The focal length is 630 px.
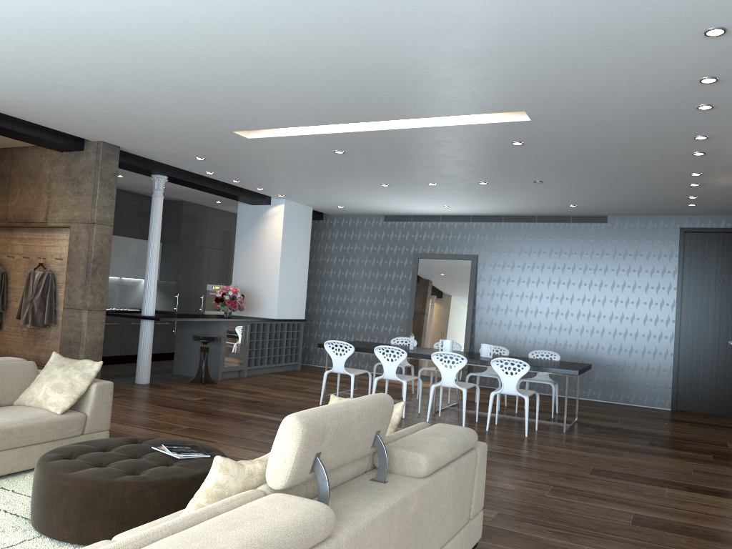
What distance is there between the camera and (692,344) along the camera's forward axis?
9.70 metres

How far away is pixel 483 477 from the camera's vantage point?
3.55 metres

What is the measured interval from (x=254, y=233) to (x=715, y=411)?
786 cm

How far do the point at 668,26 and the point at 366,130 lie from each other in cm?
312

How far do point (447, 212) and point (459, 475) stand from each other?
27.4 feet

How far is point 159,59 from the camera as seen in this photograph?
15.2ft

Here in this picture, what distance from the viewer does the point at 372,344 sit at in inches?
354

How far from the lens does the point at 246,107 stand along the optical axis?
18.6 feet

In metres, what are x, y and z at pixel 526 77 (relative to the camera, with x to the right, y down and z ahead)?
(1.13, -1.39, 4.48)

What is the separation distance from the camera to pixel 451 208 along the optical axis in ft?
34.9

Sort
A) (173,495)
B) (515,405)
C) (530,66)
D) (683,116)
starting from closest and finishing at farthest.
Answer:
(173,495)
(530,66)
(683,116)
(515,405)

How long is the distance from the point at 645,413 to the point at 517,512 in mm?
5772

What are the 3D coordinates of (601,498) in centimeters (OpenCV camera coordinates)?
(175, 166, 471)

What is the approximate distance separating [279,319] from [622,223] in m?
5.86

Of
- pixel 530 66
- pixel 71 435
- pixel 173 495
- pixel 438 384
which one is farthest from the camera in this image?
pixel 438 384

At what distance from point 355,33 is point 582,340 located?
25.5 ft

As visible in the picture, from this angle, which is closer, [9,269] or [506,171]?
[506,171]

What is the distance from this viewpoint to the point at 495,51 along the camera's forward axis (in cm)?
407

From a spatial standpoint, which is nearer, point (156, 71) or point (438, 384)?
point (156, 71)

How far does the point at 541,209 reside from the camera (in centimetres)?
1009

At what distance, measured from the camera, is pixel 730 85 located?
4.37 meters

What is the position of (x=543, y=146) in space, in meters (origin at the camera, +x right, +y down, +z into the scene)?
(1.76, -1.27, 6.29)

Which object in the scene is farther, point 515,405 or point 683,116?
point 515,405
